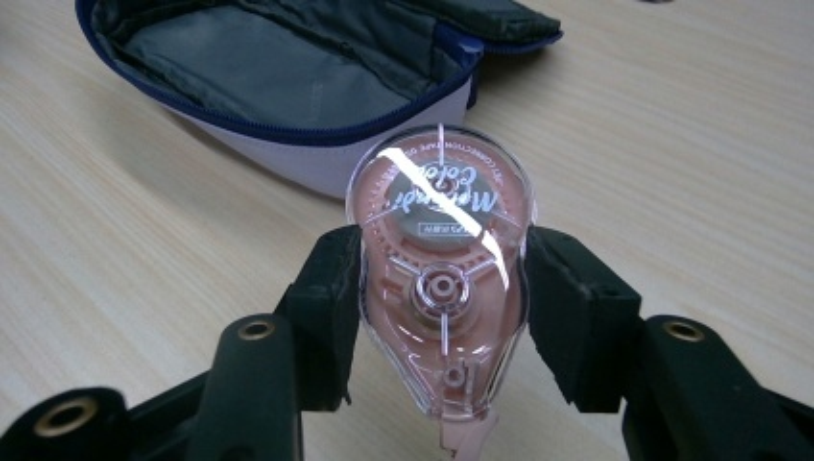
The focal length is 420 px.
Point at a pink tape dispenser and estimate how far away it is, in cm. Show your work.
Pixel: (438, 191)
Opposite edges: (440, 125), (440, 423)
Size in the image = 423 − 125 = 298 px
Real size ≈ 6.3 cm
Depth = focal length × real size ÷ size in the image = 420 × 6.3 ÷ 298 = 8.9 cm
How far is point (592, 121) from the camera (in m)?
0.240
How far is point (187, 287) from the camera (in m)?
0.180
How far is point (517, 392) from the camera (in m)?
0.156
